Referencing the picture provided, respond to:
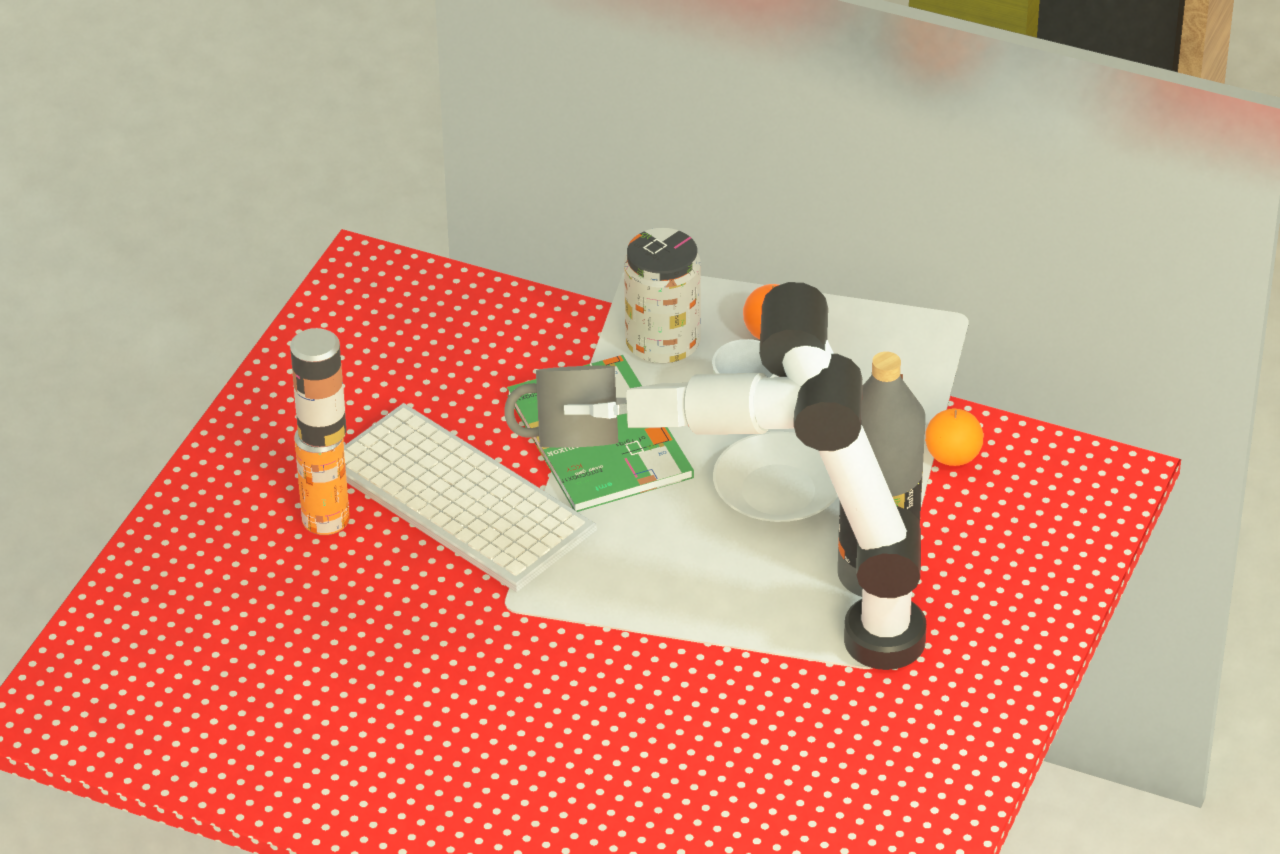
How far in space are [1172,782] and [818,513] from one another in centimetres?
107.4

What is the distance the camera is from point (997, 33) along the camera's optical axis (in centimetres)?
465.8

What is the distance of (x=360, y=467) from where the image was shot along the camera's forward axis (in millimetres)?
4511

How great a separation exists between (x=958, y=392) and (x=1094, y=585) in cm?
69.0

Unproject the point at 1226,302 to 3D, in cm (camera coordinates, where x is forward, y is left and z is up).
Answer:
(476.6, -69.9, 14.8)

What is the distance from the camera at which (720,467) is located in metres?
4.499

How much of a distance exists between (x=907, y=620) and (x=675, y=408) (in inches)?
16.75

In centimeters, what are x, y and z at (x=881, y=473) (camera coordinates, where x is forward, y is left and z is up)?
(415.8, -25.1, -4.8)

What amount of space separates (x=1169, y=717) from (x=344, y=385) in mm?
1284

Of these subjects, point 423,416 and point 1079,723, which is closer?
point 423,416

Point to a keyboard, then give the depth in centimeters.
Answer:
(463, 497), 447.4 centimeters

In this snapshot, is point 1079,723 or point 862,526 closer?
point 862,526

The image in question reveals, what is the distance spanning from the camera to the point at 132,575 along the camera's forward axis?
4.416m

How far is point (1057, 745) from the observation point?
5.384m

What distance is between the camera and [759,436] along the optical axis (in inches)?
178.46

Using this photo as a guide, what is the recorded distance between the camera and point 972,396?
198.14 inches

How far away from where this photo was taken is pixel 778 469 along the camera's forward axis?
4522 millimetres

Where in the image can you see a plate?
(773, 478)

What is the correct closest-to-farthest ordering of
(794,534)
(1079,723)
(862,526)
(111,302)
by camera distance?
(862,526) < (794,534) < (1079,723) < (111,302)
